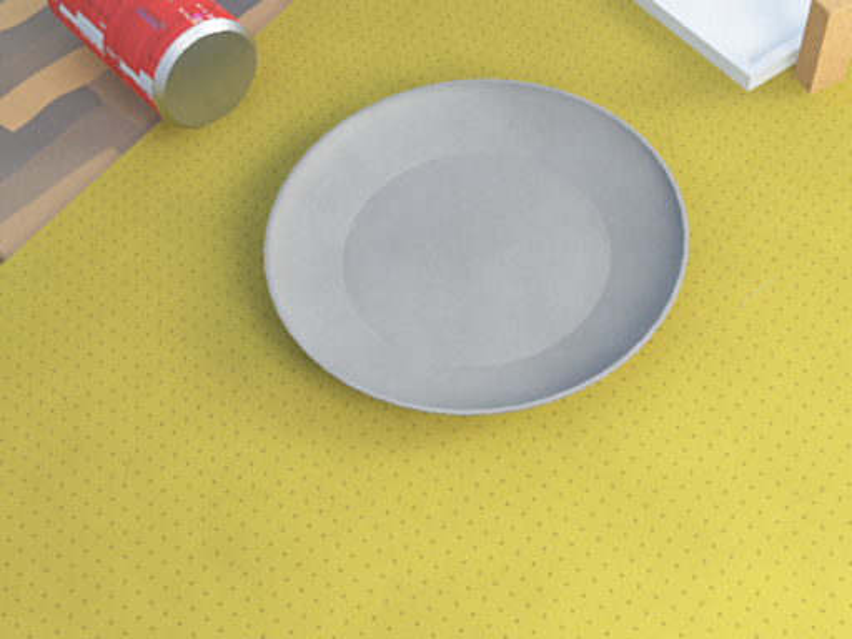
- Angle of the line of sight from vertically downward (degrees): 35°
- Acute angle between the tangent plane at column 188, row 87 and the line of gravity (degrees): 0°
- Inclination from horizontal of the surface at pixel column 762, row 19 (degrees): 0°
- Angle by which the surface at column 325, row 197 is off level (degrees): 21°
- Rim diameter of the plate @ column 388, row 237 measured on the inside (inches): 7.9 in
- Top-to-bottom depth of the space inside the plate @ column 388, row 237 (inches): 0.7 in
